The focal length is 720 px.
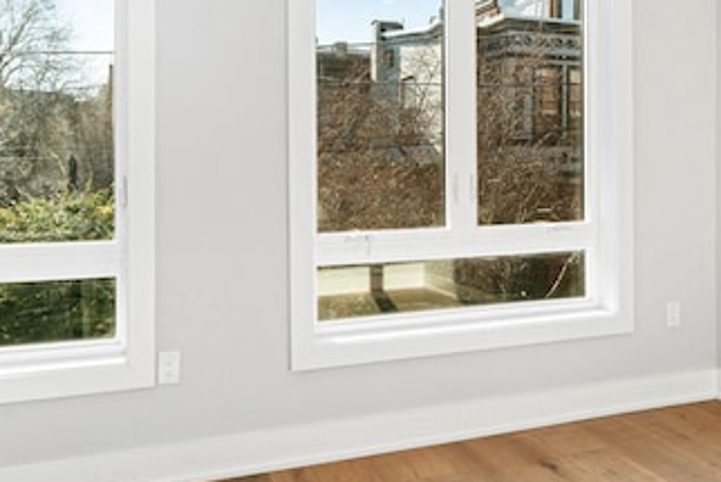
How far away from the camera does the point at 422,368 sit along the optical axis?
10.9 ft

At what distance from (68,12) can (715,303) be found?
3412 millimetres

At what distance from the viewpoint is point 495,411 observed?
3436 millimetres

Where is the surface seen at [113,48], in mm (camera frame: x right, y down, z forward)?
(-979, -773, 2891)

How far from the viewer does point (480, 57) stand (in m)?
3.41

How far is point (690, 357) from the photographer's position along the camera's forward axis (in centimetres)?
379

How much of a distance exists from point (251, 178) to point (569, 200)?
1668 mm

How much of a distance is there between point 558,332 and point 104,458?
2.03 m

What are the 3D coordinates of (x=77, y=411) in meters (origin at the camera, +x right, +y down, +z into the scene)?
(-1.04, 0.61, 2.89)

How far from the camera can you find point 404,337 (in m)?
3.27

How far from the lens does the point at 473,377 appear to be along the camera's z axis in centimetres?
340

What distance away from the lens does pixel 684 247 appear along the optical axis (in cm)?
371

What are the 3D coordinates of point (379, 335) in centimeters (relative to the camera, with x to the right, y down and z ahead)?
(9, 40, 329)

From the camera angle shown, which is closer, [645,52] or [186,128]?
[186,128]

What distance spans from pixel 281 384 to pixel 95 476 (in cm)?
74

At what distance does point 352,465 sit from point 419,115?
1548 mm

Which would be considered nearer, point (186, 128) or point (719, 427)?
point (186, 128)

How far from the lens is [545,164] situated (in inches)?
142

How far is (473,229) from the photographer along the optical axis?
3.47 metres

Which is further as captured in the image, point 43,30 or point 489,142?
point 489,142

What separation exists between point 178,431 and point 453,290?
4.48 ft
